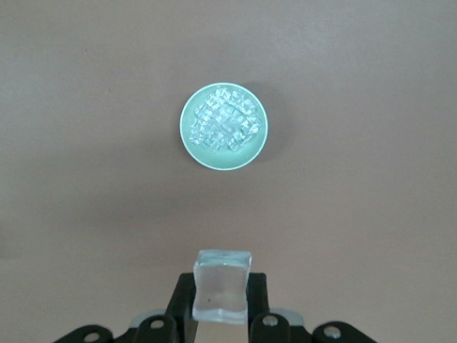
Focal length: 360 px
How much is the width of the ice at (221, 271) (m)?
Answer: 0.020 m
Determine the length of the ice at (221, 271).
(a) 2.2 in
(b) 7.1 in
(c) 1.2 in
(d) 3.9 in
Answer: c
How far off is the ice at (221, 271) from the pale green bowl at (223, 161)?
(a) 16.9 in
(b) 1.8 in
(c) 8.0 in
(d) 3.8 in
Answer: a
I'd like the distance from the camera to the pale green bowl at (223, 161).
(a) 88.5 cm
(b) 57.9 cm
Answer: b
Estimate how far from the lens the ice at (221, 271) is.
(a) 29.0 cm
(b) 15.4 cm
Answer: b
